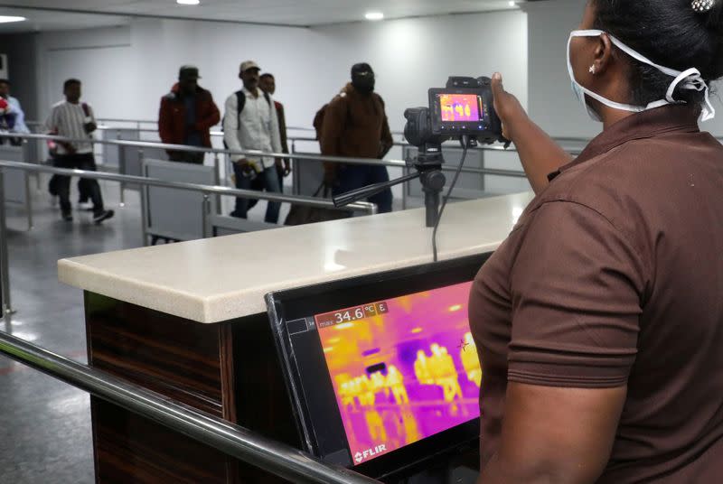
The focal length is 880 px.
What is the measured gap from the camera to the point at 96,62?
17.3 m

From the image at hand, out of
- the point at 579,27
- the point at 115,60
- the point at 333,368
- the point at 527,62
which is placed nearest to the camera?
the point at 579,27

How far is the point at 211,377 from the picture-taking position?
4.78ft

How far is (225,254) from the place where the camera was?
1.68 meters

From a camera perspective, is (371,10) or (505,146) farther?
(371,10)

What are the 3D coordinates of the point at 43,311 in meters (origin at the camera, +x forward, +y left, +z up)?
(5.20, 1.88, -0.41)

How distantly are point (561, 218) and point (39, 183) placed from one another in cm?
1082

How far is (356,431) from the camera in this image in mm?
1422

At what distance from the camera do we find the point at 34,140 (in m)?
14.1

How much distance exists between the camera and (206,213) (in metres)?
4.71

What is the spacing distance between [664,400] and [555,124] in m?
8.81

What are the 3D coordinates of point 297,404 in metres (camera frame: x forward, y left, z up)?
(1.33, 0.10, -0.25)

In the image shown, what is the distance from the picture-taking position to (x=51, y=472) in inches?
119

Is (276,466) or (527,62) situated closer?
(276,466)

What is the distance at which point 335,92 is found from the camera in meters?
13.5

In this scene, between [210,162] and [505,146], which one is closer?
[505,146]

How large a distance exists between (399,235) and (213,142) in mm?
13289

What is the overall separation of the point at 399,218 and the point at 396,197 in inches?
374

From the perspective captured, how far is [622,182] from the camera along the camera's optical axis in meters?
0.88

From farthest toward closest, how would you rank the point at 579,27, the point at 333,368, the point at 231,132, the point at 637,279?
the point at 231,132 > the point at 333,368 > the point at 579,27 > the point at 637,279

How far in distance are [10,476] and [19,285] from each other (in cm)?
317

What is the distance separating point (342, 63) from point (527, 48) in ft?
12.6

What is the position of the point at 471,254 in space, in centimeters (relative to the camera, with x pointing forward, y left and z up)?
(174, -22, -2)
